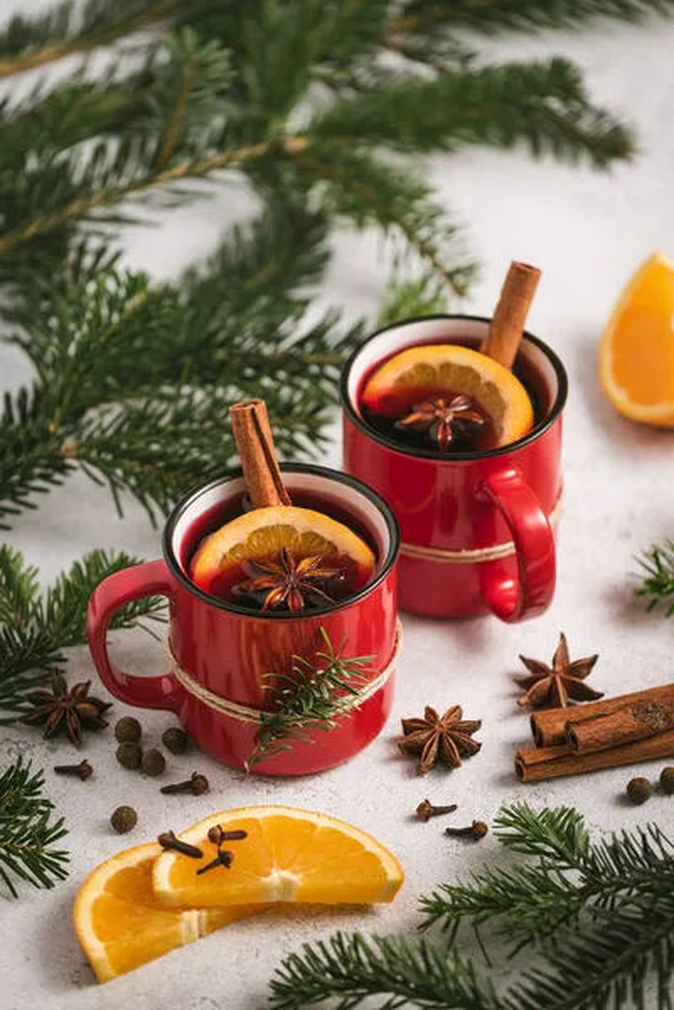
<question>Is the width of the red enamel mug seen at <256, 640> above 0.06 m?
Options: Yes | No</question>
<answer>Yes</answer>
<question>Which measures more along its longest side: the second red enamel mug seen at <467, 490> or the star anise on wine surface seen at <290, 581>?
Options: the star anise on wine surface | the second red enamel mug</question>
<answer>the second red enamel mug</answer>
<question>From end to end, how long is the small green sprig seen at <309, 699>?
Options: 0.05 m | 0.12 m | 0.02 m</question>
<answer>0.05 m</answer>
